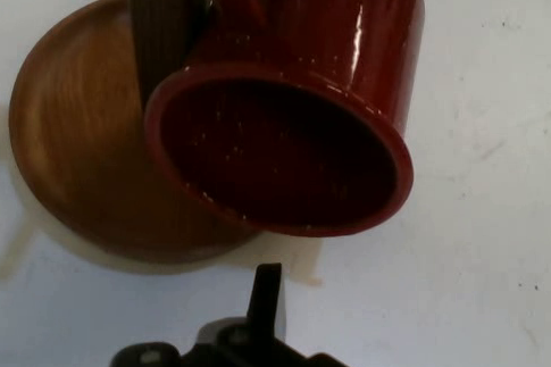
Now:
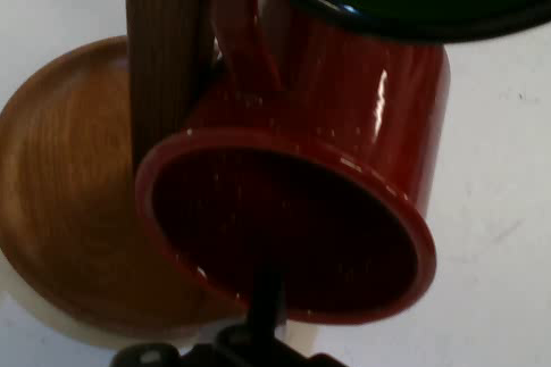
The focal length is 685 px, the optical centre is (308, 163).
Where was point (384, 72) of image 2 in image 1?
[361, 5]
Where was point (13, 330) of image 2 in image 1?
[49, 263]
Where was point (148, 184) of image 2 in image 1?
[156, 121]
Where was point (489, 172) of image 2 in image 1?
[474, 97]
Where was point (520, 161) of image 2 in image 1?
[504, 85]
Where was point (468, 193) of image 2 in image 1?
[455, 118]
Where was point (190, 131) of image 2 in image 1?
[188, 68]
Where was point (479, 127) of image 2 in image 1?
[464, 56]
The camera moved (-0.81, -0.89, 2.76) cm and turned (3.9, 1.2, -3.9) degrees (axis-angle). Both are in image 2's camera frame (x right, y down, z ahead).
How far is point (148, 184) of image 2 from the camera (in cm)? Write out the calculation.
Same point in image 1: (156, 121)
Lens distortion: small
Corrected for the turn = (156, 121) rotated by (-3.9, -1.2, 3.9) degrees = (143, 157)
Disparity in y = 157 − 184 = -27 px
Pixels from centre = 157 − 163 = -6 px
Depth = (focal length × move down − pixels from centre × move ahead) ÷ disparity = (685 × (-0.89) − (-6) × 2.76) ÷ (-27) = (-609.65 − (-16.56)) ÷ (-27) = -593.09 ÷ (-27) = 22.0 cm
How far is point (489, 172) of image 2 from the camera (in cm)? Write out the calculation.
Same point in image 1: (474, 97)
Lens distortion: small
Corrected for the turn = (474, 97) rotated by (-3.9, -1.2, 3.9) degrees = (461, 155)
Disparity in x = 461 − 489 = -28 px
Pixels from centre = 461 − 308 = 153 px
Depth = (focal length × move right − pixels from centre × move ahead) ÷ disparity = (685 × (-0.81) − 153 × 2.76) ÷ (-28) = (-554.85 − 422.28) ÷ (-28) = -977.13 ÷ (-28) = 34.9 cm
